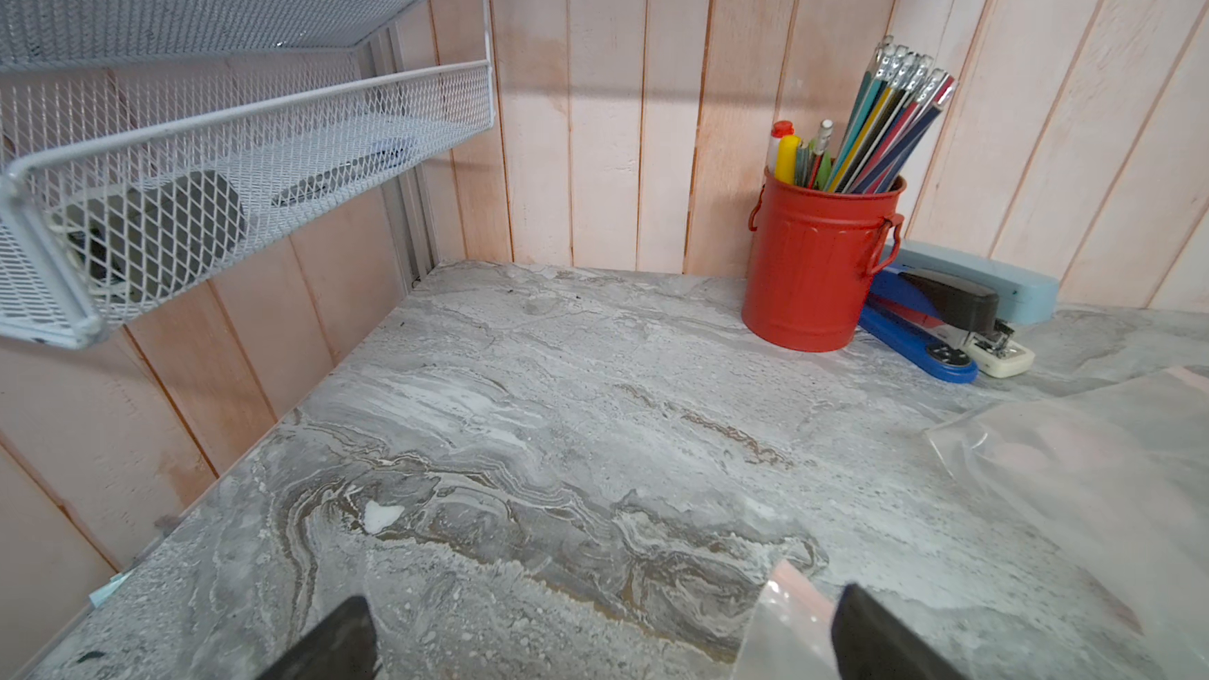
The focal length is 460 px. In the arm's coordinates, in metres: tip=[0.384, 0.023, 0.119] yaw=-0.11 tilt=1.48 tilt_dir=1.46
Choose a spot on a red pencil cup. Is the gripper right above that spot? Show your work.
Red pencil cup: pixel (812, 267)
Spot straight below the gripper: below the image
Gap right in the image ≈ 0.142 m
Gap up in the image ≈ 0.238 m
Image right, in the arm's axes = (cos(yaw), sin(yaw)) = (cos(-0.11), sin(-0.11)) = (0.994, -0.110)
Image up, in the arm's axes = (-sin(yaw), cos(yaw)) = (0.110, 0.994)
Move = gap right · image right + gap up · image up = 0.142 · (0.994, -0.110) + 0.238 · (0.110, 0.994) = (0.167, 0.221) m
Goal = tip + move = (0.384, 0.023) + (0.167, 0.221) = (0.551, 0.244) m
Distance to move = √(0.167² + 0.221²) = 0.277 m
Lined up (within 0.02 m)? 0.277 ≥ 0.02, so no
